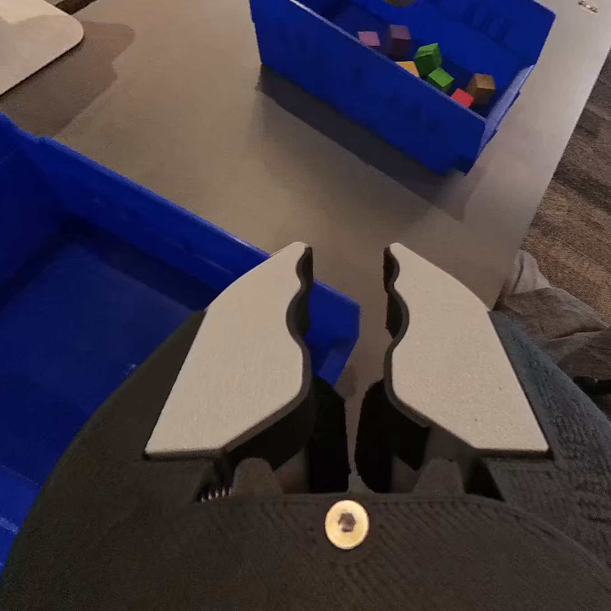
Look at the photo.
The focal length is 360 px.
The distance between the camera and the surface at 327,549 comes out to 5.0 centimeters.
The surface at 4,265 and the surface at 100,437 sit about 33.1 centimeters from each other.
The distance from the camera to the surface at 100,437 is 7.2 centimeters.
The distance between the lens and the surface at 70,173 is 28.1 centimeters.
